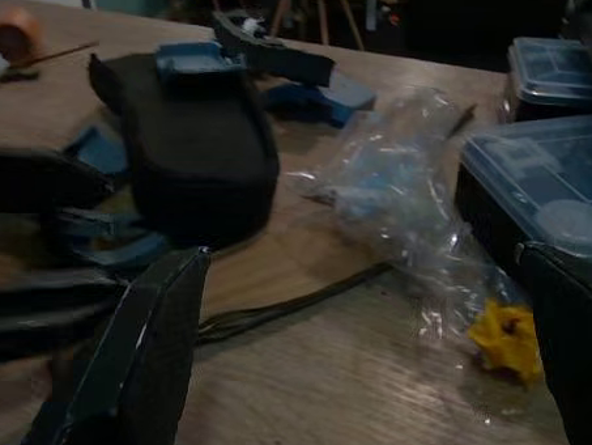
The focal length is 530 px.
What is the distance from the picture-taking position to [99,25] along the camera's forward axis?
0.544m

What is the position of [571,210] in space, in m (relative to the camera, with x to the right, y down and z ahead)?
(0.098, -0.005, 0.184)

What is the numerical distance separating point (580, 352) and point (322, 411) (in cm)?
10.8

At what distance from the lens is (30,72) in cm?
44.1

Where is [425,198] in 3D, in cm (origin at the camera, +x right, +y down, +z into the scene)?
(5.9, -1.2, 24.0)

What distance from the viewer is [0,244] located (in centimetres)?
25.6

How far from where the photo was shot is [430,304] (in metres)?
0.204

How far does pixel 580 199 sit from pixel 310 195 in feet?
0.441

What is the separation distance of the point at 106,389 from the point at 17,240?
220 millimetres

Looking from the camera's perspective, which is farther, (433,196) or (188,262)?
(433,196)

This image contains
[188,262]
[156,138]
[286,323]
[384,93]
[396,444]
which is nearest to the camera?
[188,262]

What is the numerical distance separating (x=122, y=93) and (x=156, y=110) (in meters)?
0.034

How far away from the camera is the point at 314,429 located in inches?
6.71

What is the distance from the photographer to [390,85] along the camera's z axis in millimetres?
399

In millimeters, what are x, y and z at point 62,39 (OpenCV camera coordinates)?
(-225, -176, 508)

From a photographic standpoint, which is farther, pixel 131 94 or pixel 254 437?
pixel 131 94

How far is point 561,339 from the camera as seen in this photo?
89 mm

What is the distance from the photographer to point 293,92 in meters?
0.334

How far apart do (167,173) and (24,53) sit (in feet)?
1.003

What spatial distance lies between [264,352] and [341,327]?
0.101ft

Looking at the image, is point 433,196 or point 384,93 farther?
point 384,93

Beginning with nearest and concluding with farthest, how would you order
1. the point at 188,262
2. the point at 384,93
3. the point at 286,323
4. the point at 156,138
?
1. the point at 188,262
2. the point at 286,323
3. the point at 156,138
4. the point at 384,93

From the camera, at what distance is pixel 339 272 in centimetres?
23.1
